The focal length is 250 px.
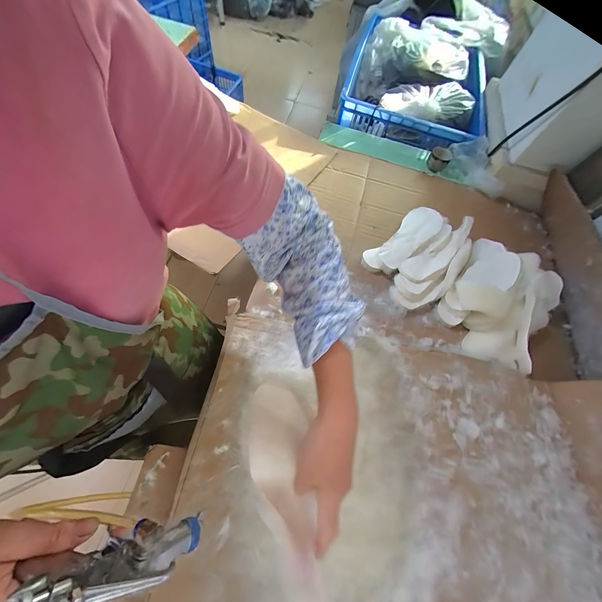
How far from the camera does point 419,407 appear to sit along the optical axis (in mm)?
427

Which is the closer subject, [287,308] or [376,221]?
[287,308]

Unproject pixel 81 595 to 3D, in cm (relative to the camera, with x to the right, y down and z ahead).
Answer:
(-14.8, 19.9, 17.1)

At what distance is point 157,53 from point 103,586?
348 mm

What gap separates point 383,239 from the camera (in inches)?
25.55

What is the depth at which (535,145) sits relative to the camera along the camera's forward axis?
665 millimetres

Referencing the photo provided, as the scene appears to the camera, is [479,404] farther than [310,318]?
Yes

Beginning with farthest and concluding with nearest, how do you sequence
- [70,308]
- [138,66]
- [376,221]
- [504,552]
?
[376,221]
[504,552]
[70,308]
[138,66]

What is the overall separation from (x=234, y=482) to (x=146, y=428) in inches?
8.00

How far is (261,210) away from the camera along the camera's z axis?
230 millimetres

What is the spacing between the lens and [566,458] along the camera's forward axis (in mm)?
433

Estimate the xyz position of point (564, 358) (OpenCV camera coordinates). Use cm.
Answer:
(61.1, 13.4, 58.9)

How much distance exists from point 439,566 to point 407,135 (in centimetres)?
109.4

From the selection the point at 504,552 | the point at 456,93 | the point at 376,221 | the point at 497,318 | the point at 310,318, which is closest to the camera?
the point at 310,318

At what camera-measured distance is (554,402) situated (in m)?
0.48

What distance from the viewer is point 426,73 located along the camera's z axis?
3.283 feet

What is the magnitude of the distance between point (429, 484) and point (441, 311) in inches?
13.13

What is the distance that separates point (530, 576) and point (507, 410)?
0.21 metres

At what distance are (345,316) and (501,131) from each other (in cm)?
128.8

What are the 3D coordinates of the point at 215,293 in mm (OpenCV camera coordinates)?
(-463, -39, 1372)

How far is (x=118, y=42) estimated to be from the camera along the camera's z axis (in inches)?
5.18

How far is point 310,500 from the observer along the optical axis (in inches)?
10.96
